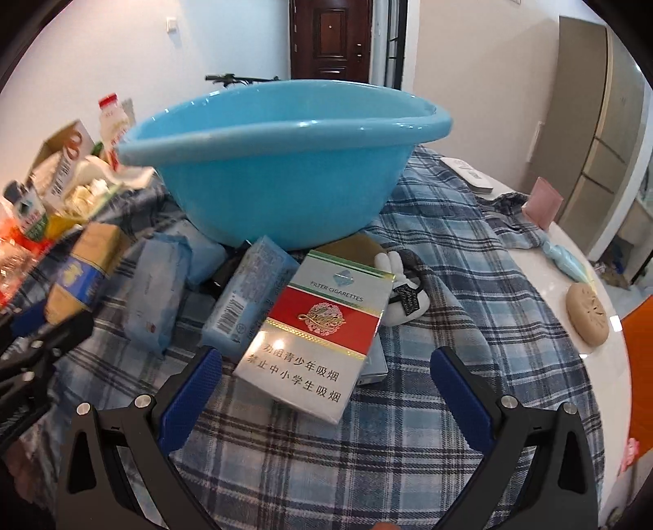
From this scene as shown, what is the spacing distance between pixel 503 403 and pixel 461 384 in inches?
0.77

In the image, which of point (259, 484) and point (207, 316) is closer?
point (259, 484)

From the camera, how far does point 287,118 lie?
0.986ft

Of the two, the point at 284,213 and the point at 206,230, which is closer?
the point at 284,213

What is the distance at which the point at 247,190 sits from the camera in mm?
131

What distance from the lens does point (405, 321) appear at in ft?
0.52

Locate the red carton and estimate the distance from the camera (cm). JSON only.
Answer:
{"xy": [314, 334], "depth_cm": 11.9}

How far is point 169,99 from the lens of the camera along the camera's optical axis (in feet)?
2.81

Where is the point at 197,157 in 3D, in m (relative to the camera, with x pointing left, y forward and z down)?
(0.057, 0.091, -0.052)

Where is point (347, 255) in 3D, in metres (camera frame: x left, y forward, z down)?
(-0.016, 0.190, -0.015)

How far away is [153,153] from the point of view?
0.298 ft

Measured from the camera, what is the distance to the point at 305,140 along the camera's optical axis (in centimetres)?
9.2

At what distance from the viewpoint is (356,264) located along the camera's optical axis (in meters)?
0.15

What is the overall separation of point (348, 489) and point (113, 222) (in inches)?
12.27

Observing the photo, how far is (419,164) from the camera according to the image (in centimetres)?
36.4

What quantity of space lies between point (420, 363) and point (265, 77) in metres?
2.93

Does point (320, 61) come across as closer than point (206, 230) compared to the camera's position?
No

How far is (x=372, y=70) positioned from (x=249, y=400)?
4.00 m
